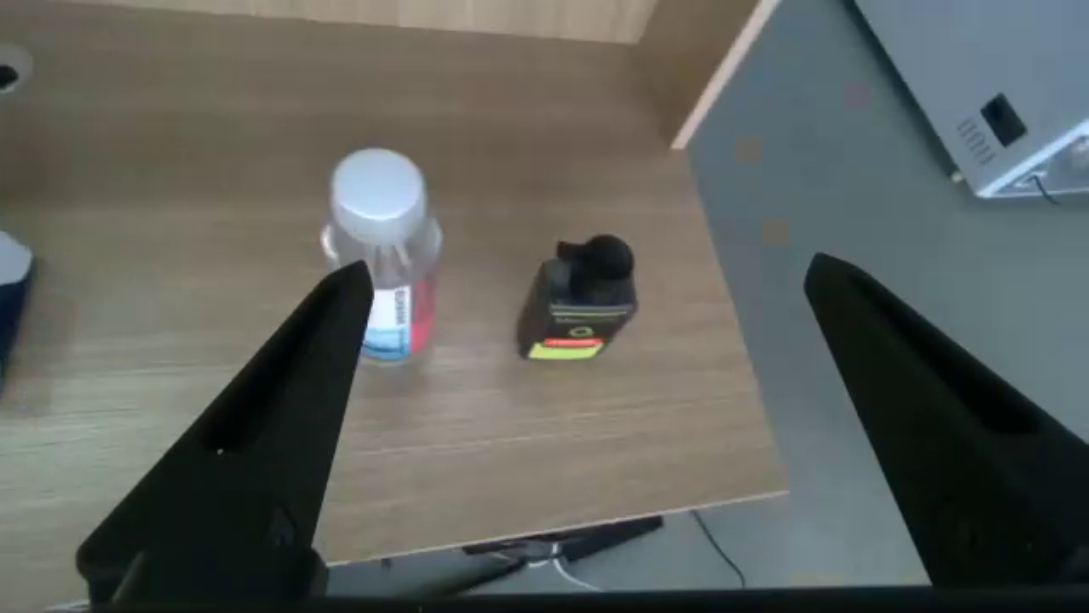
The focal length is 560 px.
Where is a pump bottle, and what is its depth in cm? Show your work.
Location: (581, 307)
Opposite edges: (528, 297), (637, 297)
Size in pixels = 637 - 528 = 109 px
Physical size ≈ 7.6 cm
Distance = focal length × physical size / size in pixels = 560 × 7.6 / 109 = 39.0 cm
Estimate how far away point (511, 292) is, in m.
0.464
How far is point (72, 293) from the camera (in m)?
0.378
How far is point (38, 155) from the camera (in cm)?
41.0
